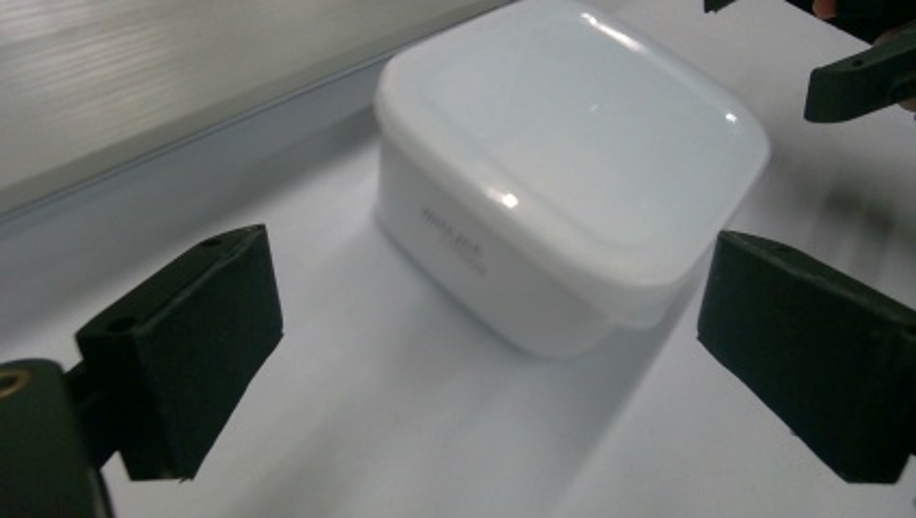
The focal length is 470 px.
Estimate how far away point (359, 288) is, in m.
0.174
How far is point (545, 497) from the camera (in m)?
0.147
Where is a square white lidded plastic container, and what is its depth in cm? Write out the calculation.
Location: (562, 182)
Endpoints: (387, 63), (697, 269)
Size in pixels = sqrt((697 - 387)^2 + (269 - 63)^2) = 372 px
True size ≈ 10.9 cm
Depth = focal length * true size / size in pixels = 470 * 10.9 / 372 = 13.8 cm
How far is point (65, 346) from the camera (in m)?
0.141
